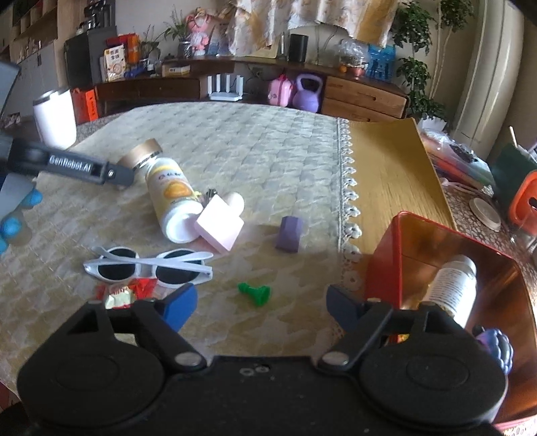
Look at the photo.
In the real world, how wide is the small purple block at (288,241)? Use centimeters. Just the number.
2.1
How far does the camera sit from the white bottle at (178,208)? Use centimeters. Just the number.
21.0
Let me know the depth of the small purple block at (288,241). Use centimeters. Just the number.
23.9
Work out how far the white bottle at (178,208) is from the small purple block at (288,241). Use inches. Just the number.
4.2
